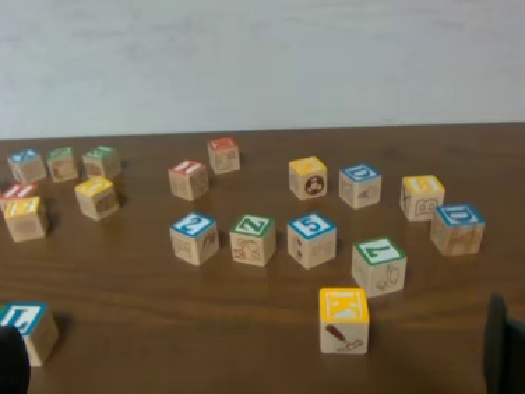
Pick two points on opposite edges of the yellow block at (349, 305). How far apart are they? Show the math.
Physical size ≈ 2.9 cm
Edges: (320, 305), (366, 305)
Size in pixels = 366 - 320 = 46 px
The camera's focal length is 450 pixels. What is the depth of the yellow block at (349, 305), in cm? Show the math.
Distance = focal length * physical size / size in pixels = 450 * 2.9 / 46 = 28.4 cm
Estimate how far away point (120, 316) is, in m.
0.342
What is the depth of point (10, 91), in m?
0.624
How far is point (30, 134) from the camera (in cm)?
65.7
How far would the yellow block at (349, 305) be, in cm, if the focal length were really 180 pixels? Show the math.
Distance = focal length * physical size / size in pixels = 180 * 2.9 / 46 = 11.3 cm
